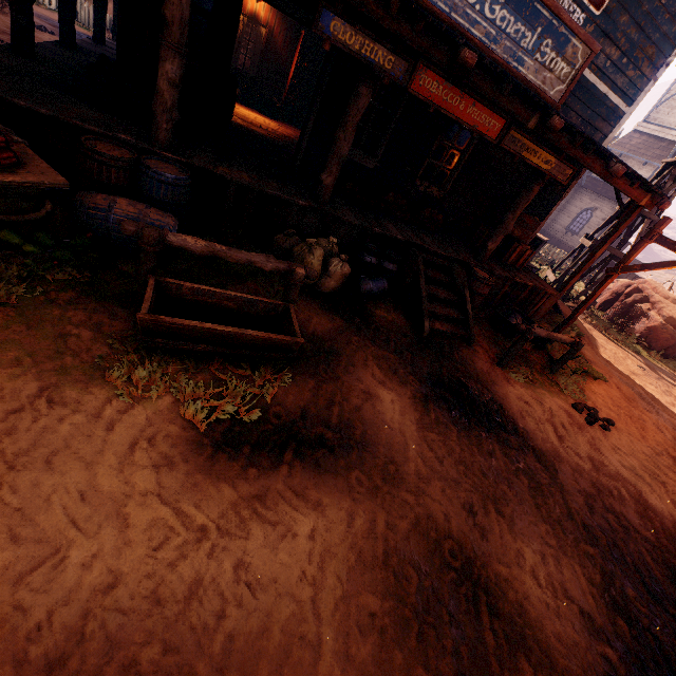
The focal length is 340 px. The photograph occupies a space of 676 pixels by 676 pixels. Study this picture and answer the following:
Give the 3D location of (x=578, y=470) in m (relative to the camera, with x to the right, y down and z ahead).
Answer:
(3.39, 1.87, 4.77)

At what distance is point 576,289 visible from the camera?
16.5 m

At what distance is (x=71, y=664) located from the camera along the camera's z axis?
1638 millimetres

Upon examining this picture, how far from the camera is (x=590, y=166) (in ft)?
21.0

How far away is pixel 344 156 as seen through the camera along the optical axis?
17.5 feet

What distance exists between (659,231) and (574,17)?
14.8 feet

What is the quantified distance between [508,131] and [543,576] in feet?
20.6

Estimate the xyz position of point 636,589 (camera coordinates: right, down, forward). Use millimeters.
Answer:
(3102, 2619, 3514)

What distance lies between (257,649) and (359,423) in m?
2.06

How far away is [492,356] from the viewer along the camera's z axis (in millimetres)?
6547

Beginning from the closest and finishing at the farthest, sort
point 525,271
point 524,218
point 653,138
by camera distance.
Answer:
point 524,218 < point 525,271 < point 653,138

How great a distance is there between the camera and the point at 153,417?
278 cm

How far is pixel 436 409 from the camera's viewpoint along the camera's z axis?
447 centimetres

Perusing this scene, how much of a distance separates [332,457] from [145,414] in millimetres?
1663

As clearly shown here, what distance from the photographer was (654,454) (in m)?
6.16

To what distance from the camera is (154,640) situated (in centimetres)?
181

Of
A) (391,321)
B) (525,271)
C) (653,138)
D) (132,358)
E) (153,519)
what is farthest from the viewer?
(653,138)

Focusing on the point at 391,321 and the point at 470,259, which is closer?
the point at 391,321

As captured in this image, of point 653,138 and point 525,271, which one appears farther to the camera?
point 653,138

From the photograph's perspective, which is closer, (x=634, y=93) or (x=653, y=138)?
(x=634, y=93)

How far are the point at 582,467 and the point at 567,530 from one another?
1485 millimetres

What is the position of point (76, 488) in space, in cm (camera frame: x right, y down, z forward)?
(-169, 97, 219)

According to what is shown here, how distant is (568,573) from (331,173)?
5.93 meters
